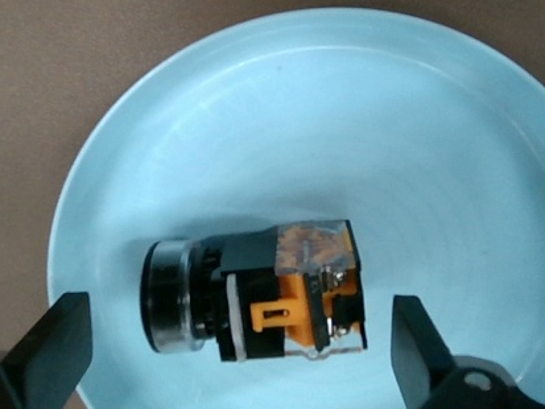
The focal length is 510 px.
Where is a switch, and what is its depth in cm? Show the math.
Location: (269, 289)
Edge pixels: (142, 307), (361, 284)
Span in pixels = √((361 - 142)² + (307 - 284)²) = 220 px
Physical span ≈ 6.5 cm
Distance from the camera = focal length · physical span / span in pixels = 510 · 6.5 / 220 = 15.1 cm
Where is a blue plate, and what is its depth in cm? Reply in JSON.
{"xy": [376, 111], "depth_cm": 16.5}
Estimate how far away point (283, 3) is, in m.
0.166
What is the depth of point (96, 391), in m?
0.176
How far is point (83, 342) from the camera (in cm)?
14.7
